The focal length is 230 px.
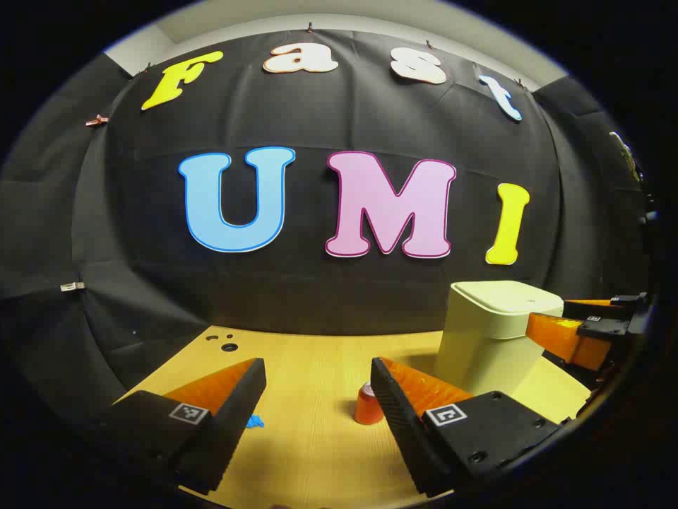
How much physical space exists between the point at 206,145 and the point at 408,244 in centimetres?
65.2

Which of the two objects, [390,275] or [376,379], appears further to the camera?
[390,275]

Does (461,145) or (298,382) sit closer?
(298,382)

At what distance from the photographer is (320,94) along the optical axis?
49.7cm

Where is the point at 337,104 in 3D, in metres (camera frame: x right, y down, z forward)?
(0.006, -0.479, 0.508)

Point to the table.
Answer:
(306, 452)

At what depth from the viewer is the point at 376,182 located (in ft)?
1.828

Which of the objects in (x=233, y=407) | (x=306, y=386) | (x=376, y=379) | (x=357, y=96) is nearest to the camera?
(x=233, y=407)

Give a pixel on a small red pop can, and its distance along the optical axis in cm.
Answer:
(366, 408), 31.0 cm

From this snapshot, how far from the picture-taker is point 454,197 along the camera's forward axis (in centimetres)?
56.9

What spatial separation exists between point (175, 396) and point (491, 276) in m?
0.798

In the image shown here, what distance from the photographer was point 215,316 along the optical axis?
2.043ft

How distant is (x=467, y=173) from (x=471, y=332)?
0.511 metres

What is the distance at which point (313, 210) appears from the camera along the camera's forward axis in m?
0.566

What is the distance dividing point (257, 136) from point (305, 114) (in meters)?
0.148

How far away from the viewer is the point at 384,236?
1.922 feet

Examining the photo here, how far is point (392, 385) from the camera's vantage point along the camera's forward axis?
10.6 cm

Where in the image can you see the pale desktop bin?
(490, 339)

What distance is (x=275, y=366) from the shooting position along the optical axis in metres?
0.515

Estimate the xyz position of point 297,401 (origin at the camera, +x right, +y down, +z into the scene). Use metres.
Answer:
(-0.083, 0.366, 0.393)
